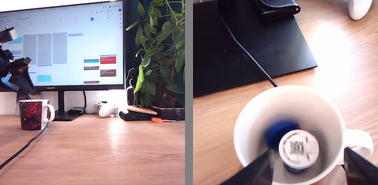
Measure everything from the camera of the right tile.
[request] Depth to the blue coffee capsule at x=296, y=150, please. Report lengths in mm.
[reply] approximately 177 millimeters
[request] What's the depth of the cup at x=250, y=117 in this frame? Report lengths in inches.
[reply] approximately 7 inches
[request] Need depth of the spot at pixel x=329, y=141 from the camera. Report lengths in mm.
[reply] approximately 183 millimeters
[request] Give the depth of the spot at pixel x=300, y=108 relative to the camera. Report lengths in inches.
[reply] approximately 8 inches
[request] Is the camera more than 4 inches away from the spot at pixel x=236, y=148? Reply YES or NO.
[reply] YES
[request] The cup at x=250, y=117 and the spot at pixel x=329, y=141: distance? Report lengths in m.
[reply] approximately 0.07 meters
